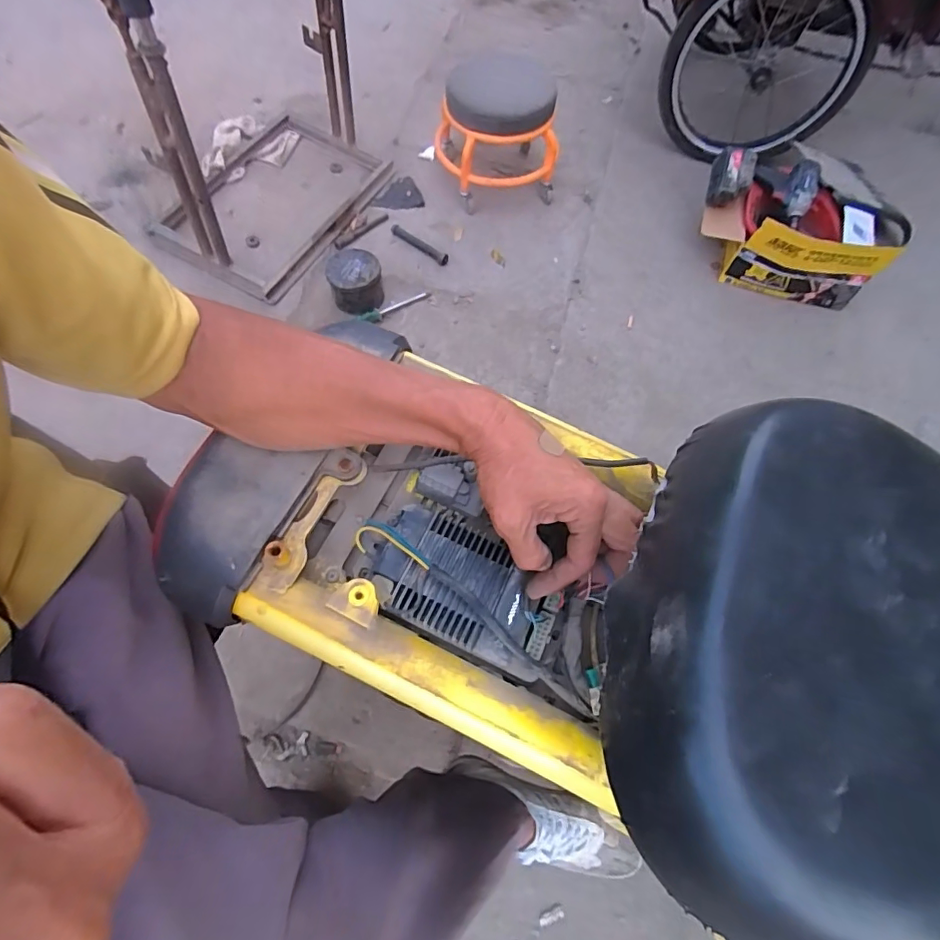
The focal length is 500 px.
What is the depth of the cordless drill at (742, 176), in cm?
116.0
